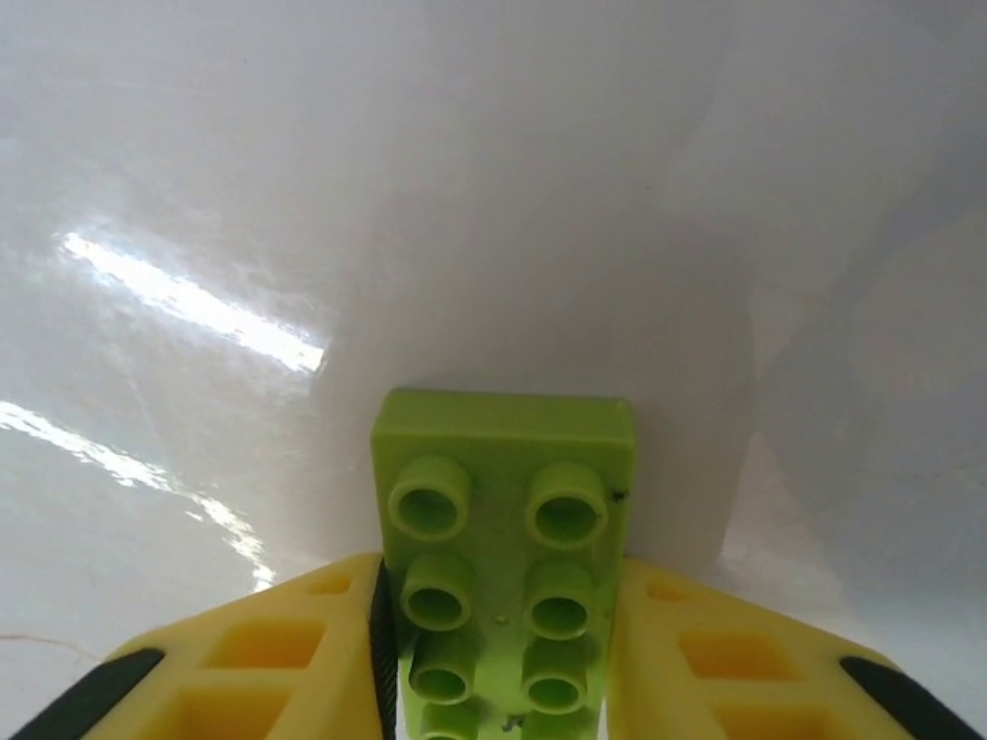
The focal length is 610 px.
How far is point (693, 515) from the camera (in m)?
0.08
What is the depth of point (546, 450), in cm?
7.0
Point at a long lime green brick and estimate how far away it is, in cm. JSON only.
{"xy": [505, 489], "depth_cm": 7.3}
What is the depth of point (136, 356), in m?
0.08
